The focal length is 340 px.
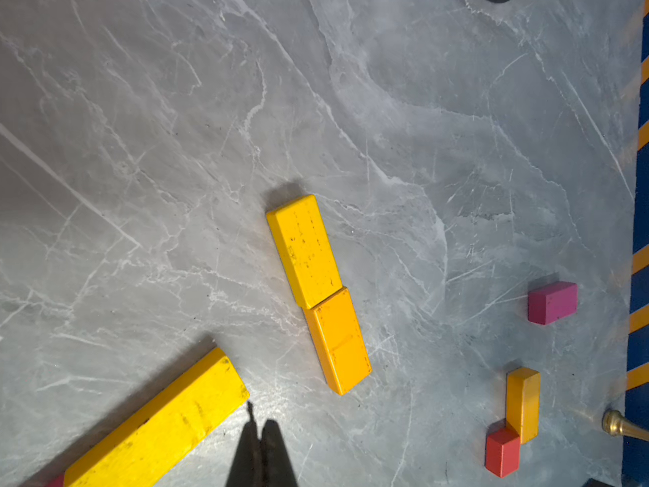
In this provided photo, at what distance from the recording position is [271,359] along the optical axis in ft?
0.680

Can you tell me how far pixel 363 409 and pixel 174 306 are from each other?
0.161 m

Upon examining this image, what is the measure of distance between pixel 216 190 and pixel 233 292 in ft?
0.183

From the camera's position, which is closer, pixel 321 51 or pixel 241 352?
pixel 241 352

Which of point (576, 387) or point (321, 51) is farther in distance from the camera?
point (576, 387)

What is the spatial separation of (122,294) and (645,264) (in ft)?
2.280

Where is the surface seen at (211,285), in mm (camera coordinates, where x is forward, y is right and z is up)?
(181, -65, -22)

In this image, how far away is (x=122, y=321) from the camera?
0.154m

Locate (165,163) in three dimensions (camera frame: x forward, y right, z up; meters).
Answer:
(0.163, -0.083, 0.039)

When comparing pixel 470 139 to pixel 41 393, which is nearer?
pixel 41 393

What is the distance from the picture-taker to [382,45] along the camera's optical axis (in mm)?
247

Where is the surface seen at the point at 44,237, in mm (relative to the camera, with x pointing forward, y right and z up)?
(132, -127, 3)

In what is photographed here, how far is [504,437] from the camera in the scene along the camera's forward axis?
1.165ft

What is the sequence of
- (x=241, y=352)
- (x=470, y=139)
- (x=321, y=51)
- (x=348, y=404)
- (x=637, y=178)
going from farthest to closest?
(x=637, y=178) > (x=470, y=139) > (x=348, y=404) > (x=321, y=51) > (x=241, y=352)

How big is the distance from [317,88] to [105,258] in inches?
6.18

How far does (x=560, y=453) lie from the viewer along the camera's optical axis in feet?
1.450

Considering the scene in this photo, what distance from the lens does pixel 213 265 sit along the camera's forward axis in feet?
0.595

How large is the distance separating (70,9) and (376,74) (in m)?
0.186

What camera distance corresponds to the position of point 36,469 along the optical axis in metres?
0.134

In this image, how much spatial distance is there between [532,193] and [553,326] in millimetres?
144

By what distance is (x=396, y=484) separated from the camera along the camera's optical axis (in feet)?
0.924

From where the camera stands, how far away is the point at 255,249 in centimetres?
19.6

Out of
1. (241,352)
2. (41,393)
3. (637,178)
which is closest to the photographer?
(41,393)
